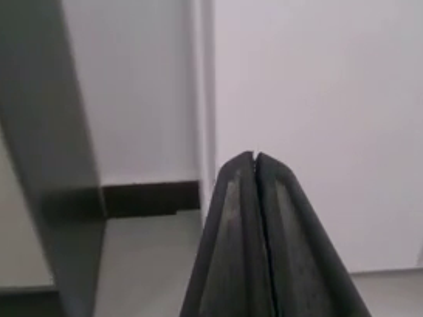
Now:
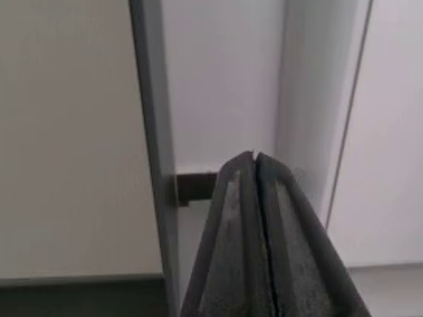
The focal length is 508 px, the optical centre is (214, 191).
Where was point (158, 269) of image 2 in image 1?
[49, 282]
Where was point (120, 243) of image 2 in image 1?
[4, 256]
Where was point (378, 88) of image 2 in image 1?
[239, 96]
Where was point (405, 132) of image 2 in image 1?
[276, 140]
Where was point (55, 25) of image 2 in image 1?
out of view
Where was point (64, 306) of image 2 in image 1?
out of view
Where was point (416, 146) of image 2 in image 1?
[290, 154]
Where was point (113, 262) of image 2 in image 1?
[2, 275]
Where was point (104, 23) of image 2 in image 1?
out of view
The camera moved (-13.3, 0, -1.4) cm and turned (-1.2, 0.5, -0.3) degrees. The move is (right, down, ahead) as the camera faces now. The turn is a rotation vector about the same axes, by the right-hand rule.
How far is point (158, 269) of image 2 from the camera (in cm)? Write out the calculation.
In image 1: (49, 282)
Lens distortion: small
Corrected for the turn = (49, 282) rotated by (1.2, -0.5, 0.3) degrees = (44, 270)
Shift in x = 44 - 158 = -114 px
Pixels from centre = 44 - 214 = -170 px
Depth = (focal length * move right - pixels from centre * move ahead) / shift = (508 * (-13.3) - (-170) * (-1.4)) / (-114) = (-6756.4 - 238) / (-114) = -6994.4 / (-114) = 61.4 cm
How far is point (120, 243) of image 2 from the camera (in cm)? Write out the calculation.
In image 1: (4, 256)
Lens distortion: small
Corrected for the turn = (4, 256) rotated by (1.2, -0.5, 0.3) degrees = (-1, 244)
Shift in x = -1 - 120 = -121 px
Pixels from centre = -1 - 214 = -215 px
Depth = (focal length * move right - pixels from centre * move ahead) / shift = (508 * (-13.3) - (-215) * (-1.4)) / (-121) = (-6756.4 - 301) / (-121) = -7057.4 / (-121) = 58.3 cm
